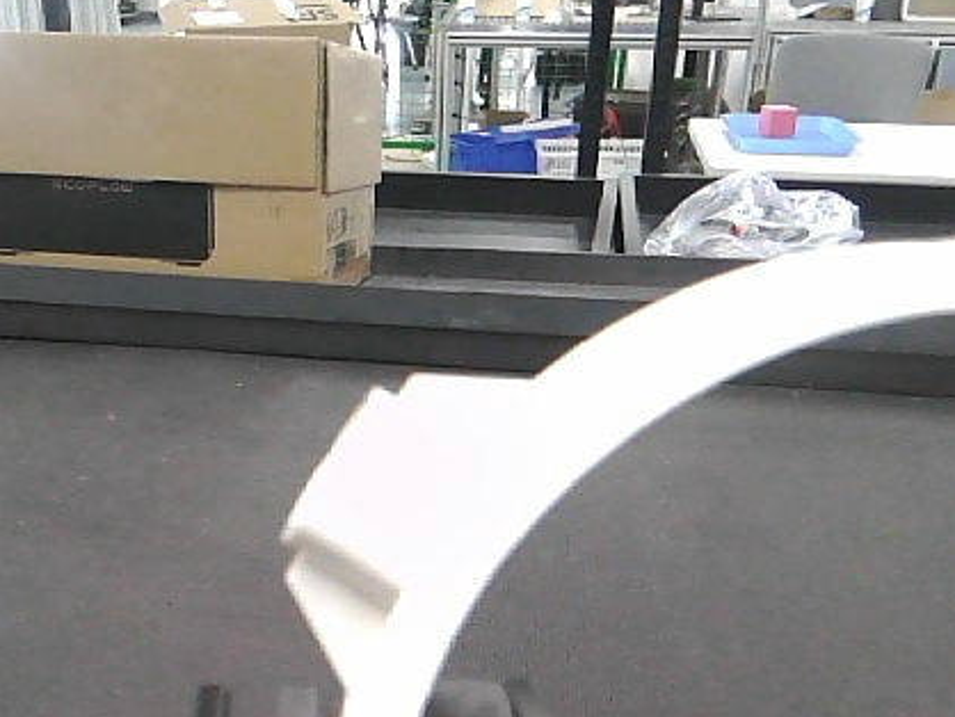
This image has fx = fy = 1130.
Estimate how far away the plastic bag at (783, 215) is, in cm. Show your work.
Real size ≈ 26.4 cm
Endpoints: (668, 215), (857, 215)
Size in the image = 857 - 668 = 189 px
Depth = focal length × real size / size in the image = 1130 × 26.4 / 189 = 157.8 cm
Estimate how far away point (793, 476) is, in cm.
85.6
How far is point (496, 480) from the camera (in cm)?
10.0
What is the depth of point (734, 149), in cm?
216.7
